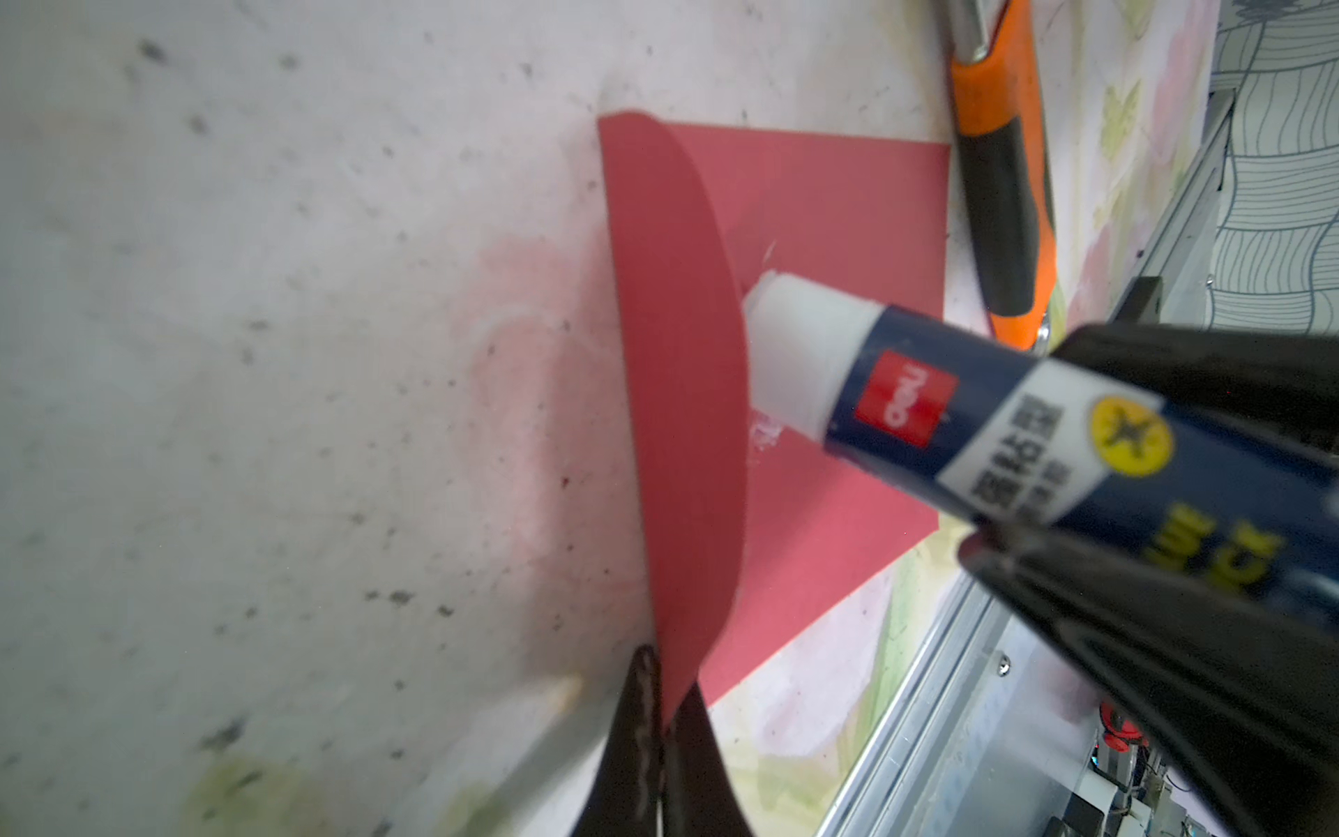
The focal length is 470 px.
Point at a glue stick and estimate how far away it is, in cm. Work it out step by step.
Position in the image: (1001, 434)
Opposite edges: (1023, 523), (1074, 366)
Span in pixels = sqrt((1074 - 1023)^2 + (523 - 366)^2) = 165 px
Actual span ≈ 2.0 cm
Distance from the camera = focal length * actual span / span in pixels = 470 * 2.0 / 165 = 5.7 cm
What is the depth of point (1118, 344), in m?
0.062
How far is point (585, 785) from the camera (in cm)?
9.4
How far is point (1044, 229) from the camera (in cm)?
14.4
